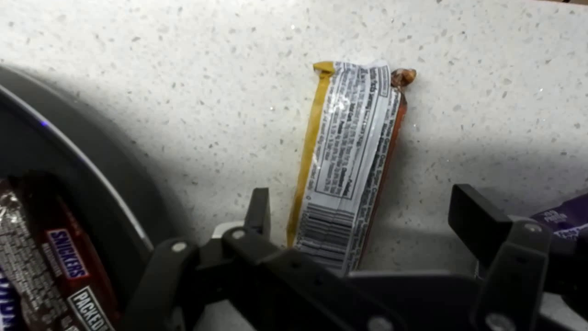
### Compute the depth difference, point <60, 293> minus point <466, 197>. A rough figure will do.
about 3 cm

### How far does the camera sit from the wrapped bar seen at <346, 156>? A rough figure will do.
about 15 cm

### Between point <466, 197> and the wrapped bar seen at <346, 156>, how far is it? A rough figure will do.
about 5 cm

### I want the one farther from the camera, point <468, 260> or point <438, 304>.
point <468, 260>

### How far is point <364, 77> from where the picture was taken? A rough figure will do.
about 16 cm

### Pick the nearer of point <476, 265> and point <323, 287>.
point <323, 287>

